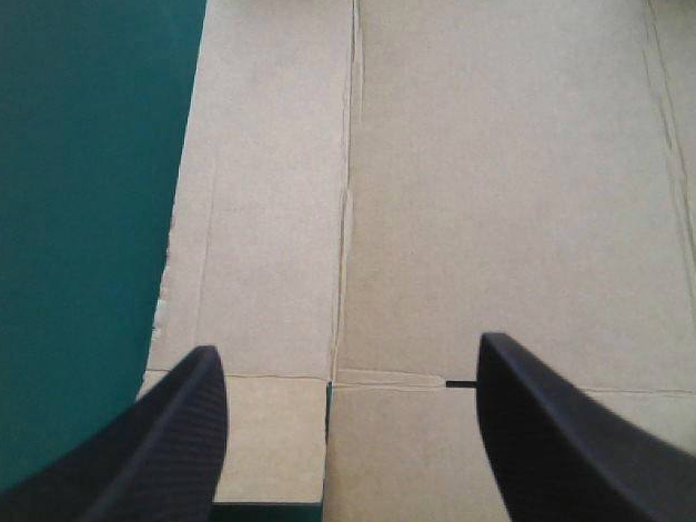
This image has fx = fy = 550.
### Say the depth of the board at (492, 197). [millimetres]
About 325 mm.

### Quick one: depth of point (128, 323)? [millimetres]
About 330 mm.

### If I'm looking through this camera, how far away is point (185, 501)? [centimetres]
About 9.6 cm.

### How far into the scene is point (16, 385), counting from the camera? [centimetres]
About 32.3 cm.

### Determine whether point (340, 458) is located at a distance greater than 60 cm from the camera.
Nope.

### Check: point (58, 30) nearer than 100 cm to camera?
Yep.

